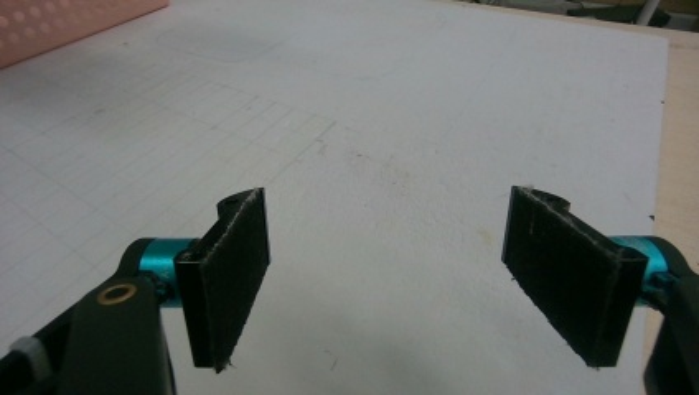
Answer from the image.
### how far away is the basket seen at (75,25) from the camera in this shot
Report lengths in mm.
396

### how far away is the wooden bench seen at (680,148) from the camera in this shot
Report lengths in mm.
250

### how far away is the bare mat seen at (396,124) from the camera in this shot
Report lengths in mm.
256

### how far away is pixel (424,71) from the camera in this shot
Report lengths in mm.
307

